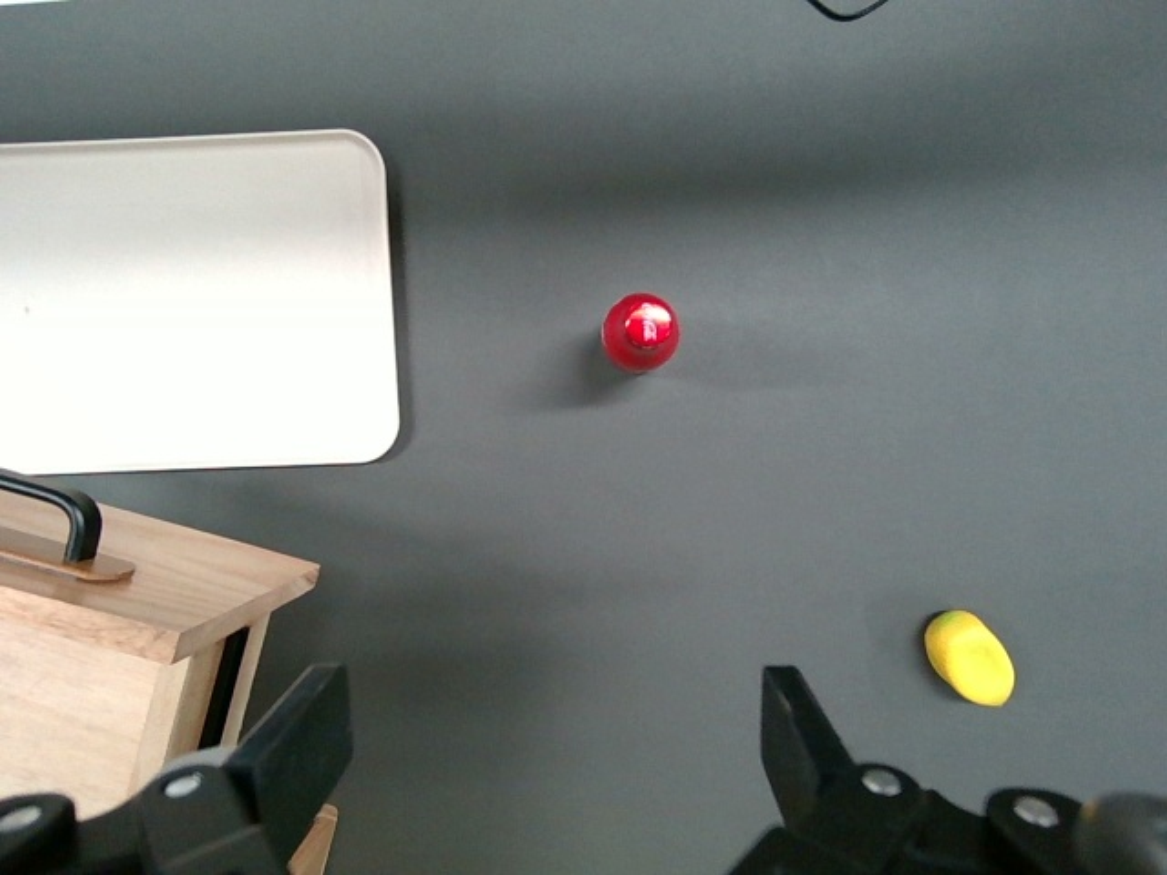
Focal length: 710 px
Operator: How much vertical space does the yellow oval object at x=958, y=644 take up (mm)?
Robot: approximately 45 mm
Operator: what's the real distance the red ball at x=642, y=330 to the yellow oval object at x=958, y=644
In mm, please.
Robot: approximately 382 mm
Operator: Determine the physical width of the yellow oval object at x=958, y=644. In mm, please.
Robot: approximately 52 mm
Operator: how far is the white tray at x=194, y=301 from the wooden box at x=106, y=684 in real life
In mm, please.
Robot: approximately 324 mm
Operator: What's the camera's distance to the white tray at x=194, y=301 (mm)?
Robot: approximately 584 mm
